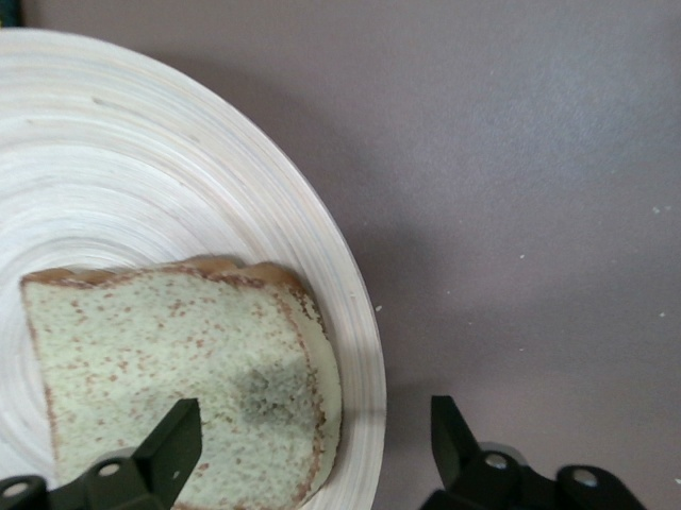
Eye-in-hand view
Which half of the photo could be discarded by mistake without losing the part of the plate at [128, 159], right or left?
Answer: right
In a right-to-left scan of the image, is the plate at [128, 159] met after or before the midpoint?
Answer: after
